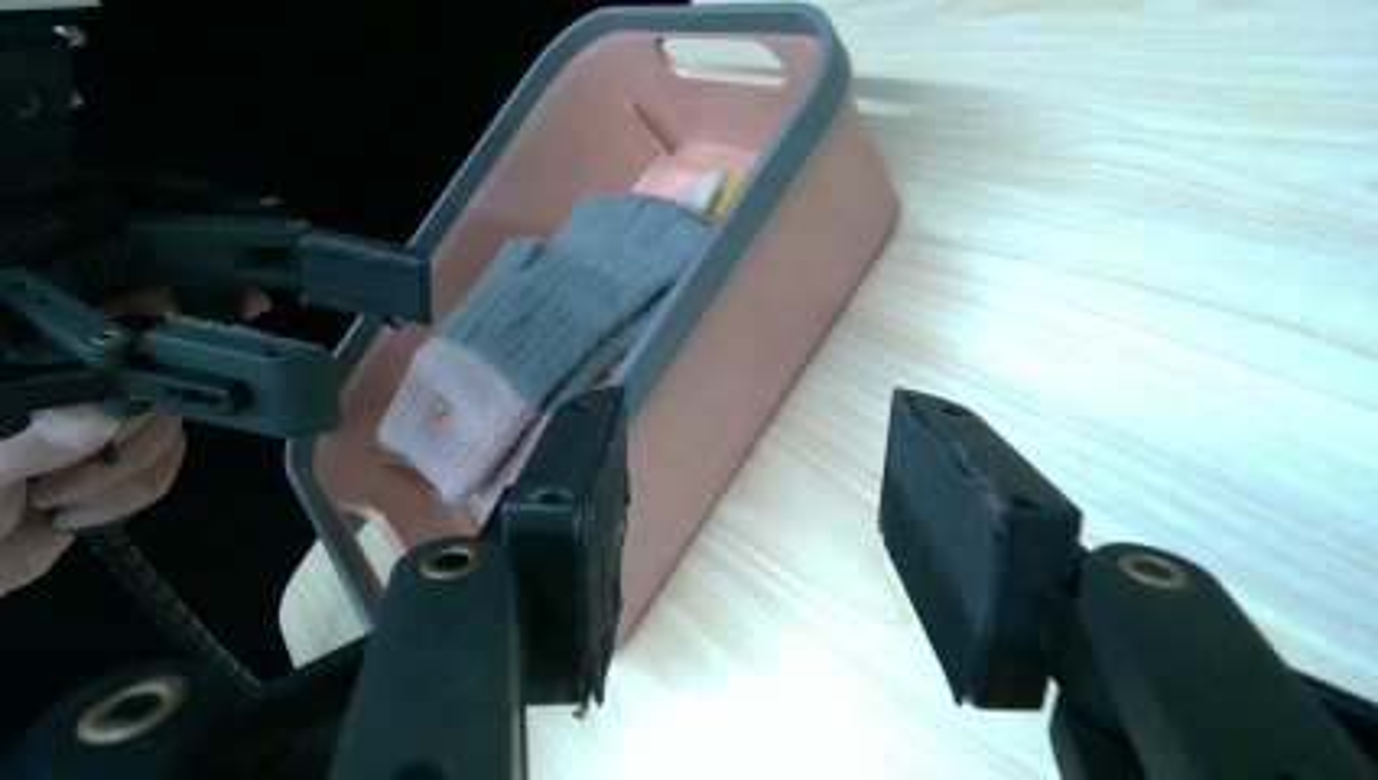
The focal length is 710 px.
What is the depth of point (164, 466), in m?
0.236
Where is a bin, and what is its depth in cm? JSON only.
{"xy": [742, 362], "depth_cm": 26.0}
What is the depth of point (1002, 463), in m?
0.072
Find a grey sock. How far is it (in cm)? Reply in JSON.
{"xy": [560, 333], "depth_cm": 27.6}
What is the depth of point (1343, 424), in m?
0.186
